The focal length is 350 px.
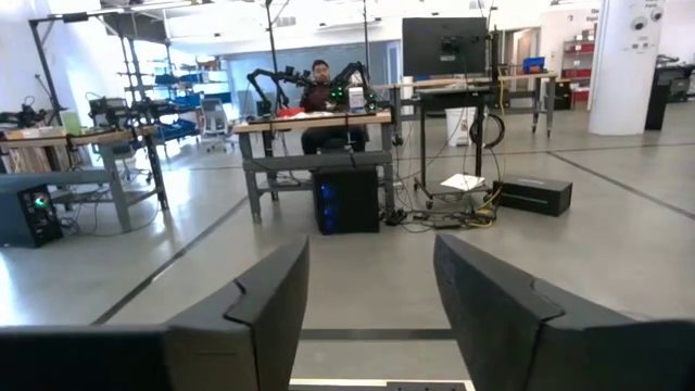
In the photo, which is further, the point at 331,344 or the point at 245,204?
the point at 245,204

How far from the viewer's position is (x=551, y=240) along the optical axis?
2.490 metres

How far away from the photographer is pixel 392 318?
184.4 centimetres

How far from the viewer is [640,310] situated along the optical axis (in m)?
1.767

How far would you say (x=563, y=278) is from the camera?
2.057m

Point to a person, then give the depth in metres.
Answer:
[320, 75], 3.598 metres

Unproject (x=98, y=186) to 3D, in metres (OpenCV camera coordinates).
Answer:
(-2.562, -0.077, 3.651)

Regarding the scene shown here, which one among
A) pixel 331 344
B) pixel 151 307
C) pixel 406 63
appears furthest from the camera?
pixel 406 63

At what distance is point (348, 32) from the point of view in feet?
18.254

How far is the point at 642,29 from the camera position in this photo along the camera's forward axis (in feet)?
15.376

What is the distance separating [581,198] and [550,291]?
374.8 centimetres

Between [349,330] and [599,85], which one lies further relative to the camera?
[599,85]

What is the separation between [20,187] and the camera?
304.0cm

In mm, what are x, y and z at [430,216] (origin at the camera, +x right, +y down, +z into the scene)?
(736, 196, 3026)

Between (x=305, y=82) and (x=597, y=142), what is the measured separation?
4.255 metres

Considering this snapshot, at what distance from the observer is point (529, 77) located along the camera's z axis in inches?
240.13

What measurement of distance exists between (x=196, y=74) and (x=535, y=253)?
18.309 feet

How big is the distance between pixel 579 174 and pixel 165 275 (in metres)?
4.055
